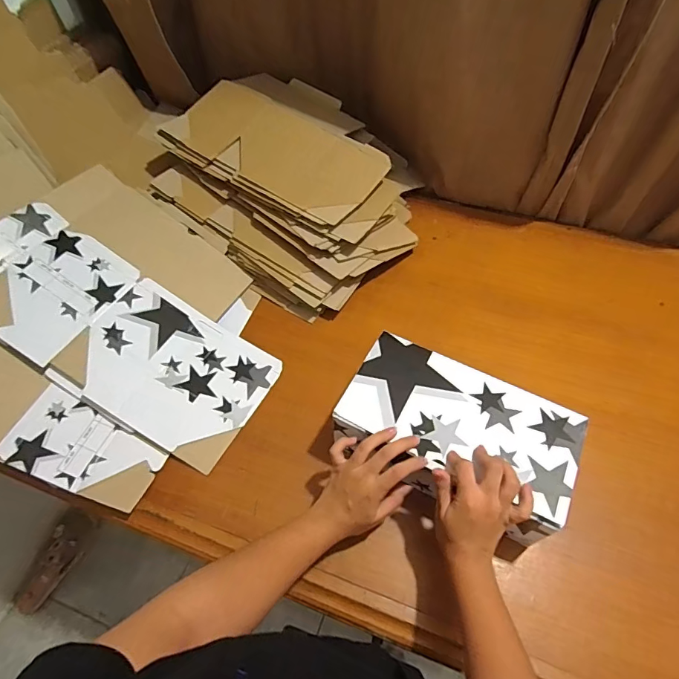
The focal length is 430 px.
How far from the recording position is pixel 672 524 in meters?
0.549

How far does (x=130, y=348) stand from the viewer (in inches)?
25.99

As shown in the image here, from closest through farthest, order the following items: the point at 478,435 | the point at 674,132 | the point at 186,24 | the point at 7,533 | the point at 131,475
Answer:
1. the point at 478,435
2. the point at 131,475
3. the point at 674,132
4. the point at 186,24
5. the point at 7,533

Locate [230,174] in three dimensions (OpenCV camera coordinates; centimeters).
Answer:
(-19.2, -29.2, 76.5)

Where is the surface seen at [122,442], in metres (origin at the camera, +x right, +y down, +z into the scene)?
(-0.306, 0.145, 0.610)

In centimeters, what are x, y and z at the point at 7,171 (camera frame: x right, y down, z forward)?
(-50.2, -25.4, 65.4)

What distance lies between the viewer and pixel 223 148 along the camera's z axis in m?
0.774

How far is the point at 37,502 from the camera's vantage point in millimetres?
1079

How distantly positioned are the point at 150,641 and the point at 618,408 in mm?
645

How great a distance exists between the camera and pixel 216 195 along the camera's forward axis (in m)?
0.782

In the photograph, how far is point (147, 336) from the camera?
675 mm

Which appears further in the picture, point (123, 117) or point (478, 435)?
point (123, 117)

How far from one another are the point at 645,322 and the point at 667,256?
0.555 ft

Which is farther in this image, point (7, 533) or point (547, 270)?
point (7, 533)

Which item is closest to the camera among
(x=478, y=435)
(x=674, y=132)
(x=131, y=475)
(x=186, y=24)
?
(x=478, y=435)

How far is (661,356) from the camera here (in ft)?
2.222

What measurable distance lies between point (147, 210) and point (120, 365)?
292mm

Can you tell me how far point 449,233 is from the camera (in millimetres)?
849

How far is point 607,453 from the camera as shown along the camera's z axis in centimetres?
60.1

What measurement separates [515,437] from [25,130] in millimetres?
869

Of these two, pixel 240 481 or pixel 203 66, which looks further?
pixel 203 66

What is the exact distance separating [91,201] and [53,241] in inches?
3.84

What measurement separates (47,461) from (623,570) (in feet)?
2.427
